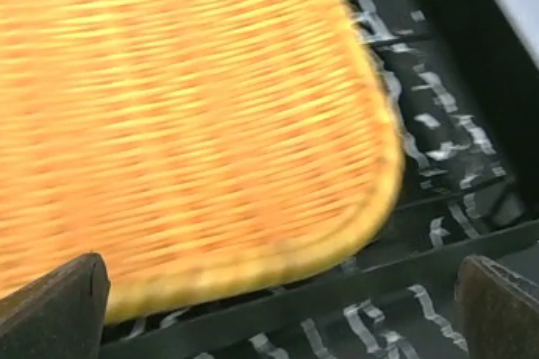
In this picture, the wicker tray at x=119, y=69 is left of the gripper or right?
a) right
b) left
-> b) left
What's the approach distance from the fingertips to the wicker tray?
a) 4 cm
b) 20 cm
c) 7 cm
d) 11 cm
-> d) 11 cm
